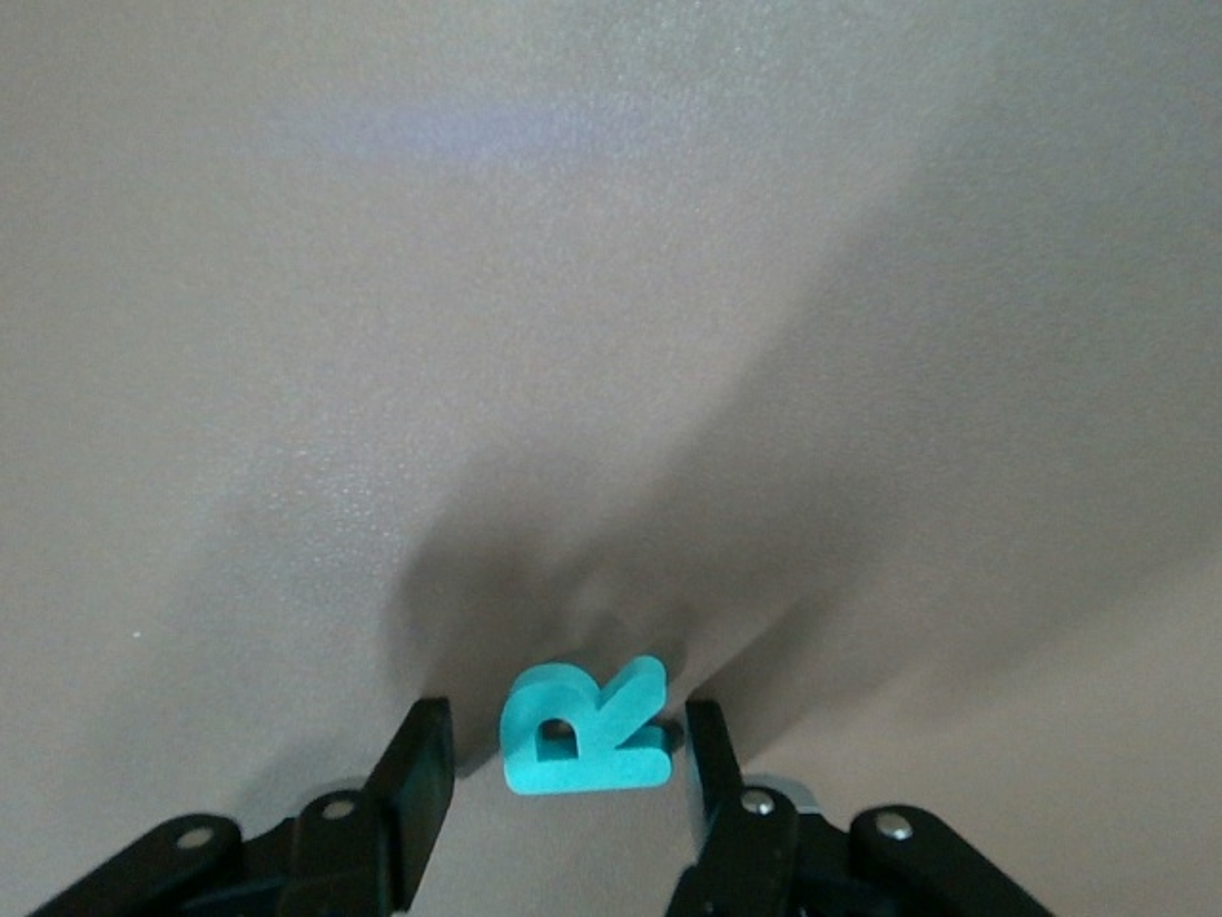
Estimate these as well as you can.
**Question:** To grasp the teal letter, what opening width is needed? In mm, please. Roughly is fine. Leave out the unit.
**Answer:** 31

**Question:** How far is the teal letter from where the picture was taken? In mm, please. Roughly is fine. Leave out the unit.
**Answer:** 149

